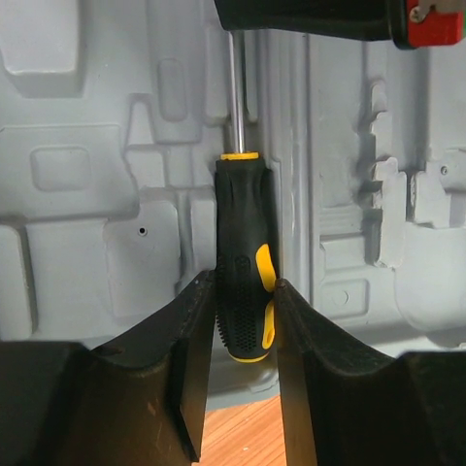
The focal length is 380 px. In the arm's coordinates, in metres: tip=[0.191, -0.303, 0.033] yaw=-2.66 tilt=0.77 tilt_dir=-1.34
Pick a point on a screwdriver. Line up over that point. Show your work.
Screwdriver: at (243, 179)
Spot straight below the gripper: (243, 283)
Gap right in the picture ≈ -0.002 m
Gap up in the picture ≈ 0.040 m
Picture right, in the arm's axes = (cos(yaw), sin(yaw)) = (cos(-2.66), sin(-2.66)) = (-0.886, -0.463)
Picture up, in the arm's axes = (-sin(yaw), cos(yaw)) = (0.463, -0.886)
Move = gap right * picture right + gap up * picture up = -0.002 * (-0.886, -0.463) + 0.040 * (0.463, -0.886) = (0.020, -0.035) m
Target = tip + move = (0.191, -0.303) + (0.020, -0.035) = (0.211, -0.338) m
Length of the move = sqrt(0.020^2 + (-0.035)^2) = 0.040 m
Already lined up (within 0.02 m)? 0.040 >= 0.02, so no
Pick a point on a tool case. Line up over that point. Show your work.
Tool case: at (79, 114)
Spot straight below the gripper: (243, 283)
Gap right in the picture ≈ -0.061 m
Gap up in the picture ≈ 0.063 m
Picture right, in the arm's axes = (cos(yaw), sin(yaw)) = (cos(-2.66), sin(-2.66)) = (-0.886, -0.463)
Picture up, in the arm's axes = (-sin(yaw), cos(yaw)) = (0.463, -0.886)
Move = gap right * picture right + gap up * picture up = -0.061 * (-0.886, -0.463) + 0.063 * (0.463, -0.886) = (0.083, -0.028) m
Target = tip + move = (0.191, -0.303) + (0.083, -0.028) = (0.274, -0.331) m
Length of the move = sqrt(0.083^2 + (-0.028)^2) = 0.088 m
Already lined up (within 0.02 m)? 0.088 >= 0.02, so no
